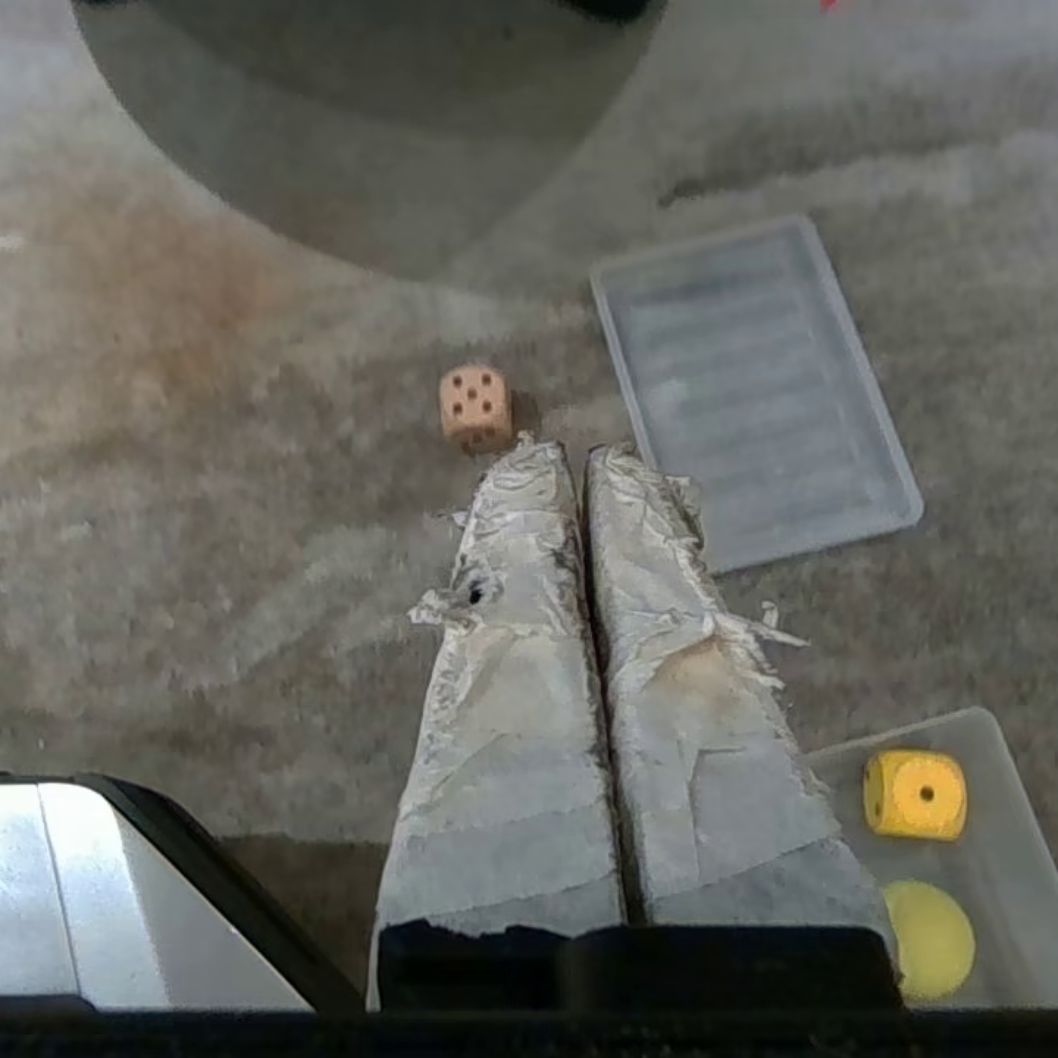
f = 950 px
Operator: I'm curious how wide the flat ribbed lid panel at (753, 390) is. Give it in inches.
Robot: Around 7 inches across.
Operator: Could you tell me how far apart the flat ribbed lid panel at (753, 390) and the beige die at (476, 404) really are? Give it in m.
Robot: That's roughly 0.22 meters.
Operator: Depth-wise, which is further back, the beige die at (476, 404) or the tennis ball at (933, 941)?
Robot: Looks like the beige die.
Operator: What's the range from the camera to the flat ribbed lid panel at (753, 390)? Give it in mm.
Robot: Looks like 729 millimeters.
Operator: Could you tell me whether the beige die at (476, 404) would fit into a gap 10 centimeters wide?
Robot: yes
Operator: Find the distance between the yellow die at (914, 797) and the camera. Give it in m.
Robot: Around 0.58 meters.
